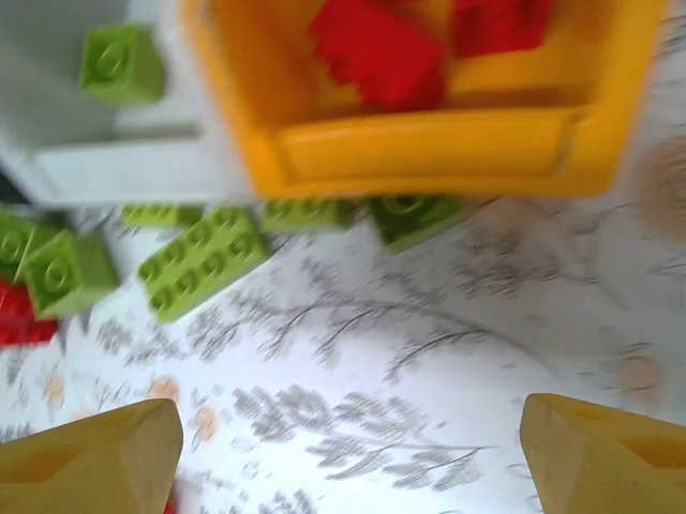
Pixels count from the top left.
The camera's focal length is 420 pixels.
<question>Suppose the green brick at (x=222, y=246) stays put and the red lego at (x=375, y=50) gets nudged toward it. Seen from the camera, does the red lego at (x=375, y=50) slide left or right?</question>
<answer>Left</answer>
<question>Using pixel coordinates with the origin at the top-left corner, does the green brick at (x=222, y=246) have a larger x value than the red lego at (x=375, y=50)?</question>
<answer>No</answer>
<question>If the robot collected items in top-down order as shown in the photo, which of the red lego at (x=375, y=50) or the green brick at (x=222, y=246) would be collected earlier?</question>
<answer>The red lego</answer>
<question>If your eyes travel down the frame, which of the green brick at (x=222, y=246) or the red lego at (x=375, y=50) is the final one they meet?</question>
<answer>The green brick</answer>
